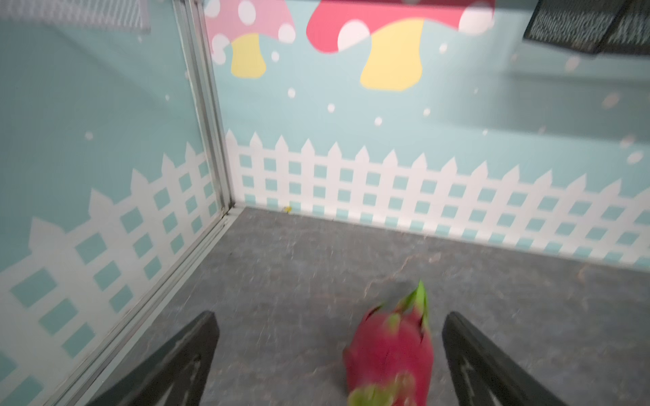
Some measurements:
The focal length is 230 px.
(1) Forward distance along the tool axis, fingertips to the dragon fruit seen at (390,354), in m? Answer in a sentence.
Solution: The dragon fruit seen at (390,354) lies ahead of the gripper tips, along the gripper axis, by 0.069 meters.
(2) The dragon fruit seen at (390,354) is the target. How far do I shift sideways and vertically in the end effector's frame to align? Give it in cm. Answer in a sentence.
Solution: The in-plane displacement from the gripper axis to the dragon fruit seen at (390,354) amounts to 6.0 centimeters right and 13.7 centimeters down.
